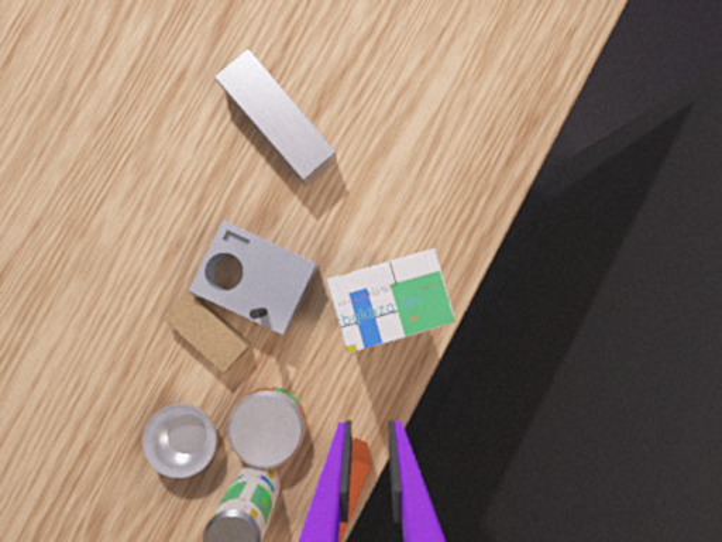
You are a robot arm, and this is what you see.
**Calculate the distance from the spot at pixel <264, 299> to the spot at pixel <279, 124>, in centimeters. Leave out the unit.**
19.5

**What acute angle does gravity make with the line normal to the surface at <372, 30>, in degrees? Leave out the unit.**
0

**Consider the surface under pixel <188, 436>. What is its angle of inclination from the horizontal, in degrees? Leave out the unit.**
0

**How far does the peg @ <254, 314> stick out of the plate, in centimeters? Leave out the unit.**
5.2

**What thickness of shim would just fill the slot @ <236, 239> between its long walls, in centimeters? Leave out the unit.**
1.2

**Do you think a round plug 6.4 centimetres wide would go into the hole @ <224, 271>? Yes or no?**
no

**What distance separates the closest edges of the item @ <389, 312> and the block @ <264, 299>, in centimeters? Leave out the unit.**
2.6

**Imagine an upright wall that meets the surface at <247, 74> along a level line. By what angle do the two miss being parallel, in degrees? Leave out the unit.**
90

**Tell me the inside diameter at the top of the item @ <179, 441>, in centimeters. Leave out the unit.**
7.9

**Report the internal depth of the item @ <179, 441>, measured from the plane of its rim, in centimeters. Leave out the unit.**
2.6

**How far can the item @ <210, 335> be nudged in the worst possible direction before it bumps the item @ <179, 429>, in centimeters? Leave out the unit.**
4.6

